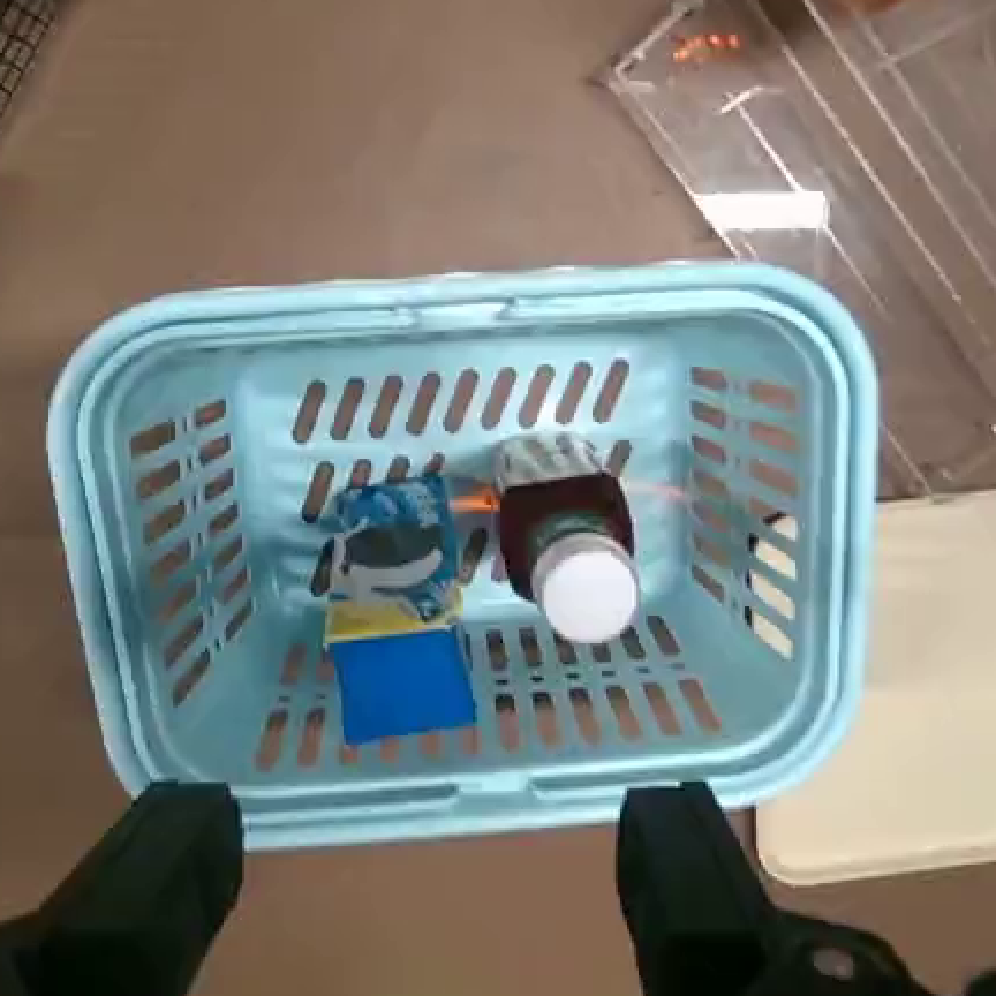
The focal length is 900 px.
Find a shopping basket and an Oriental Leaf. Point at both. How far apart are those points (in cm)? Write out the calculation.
Shopping basket: at (125, 342), depth ≈ 32.7 cm
Oriental Leaf: at (572, 545), depth ≈ 34.0 cm
Difference across the image ≈ 18.2 cm
Depth difference = 34.0 − 32.7 = 1.3 cm
Total distance = √(difference across the image² + depth difference²) = √(18.2² + 1.3²) = 18.2 cm
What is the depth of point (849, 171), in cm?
49.5
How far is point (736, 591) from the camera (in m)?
0.465
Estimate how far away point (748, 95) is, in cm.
48.2
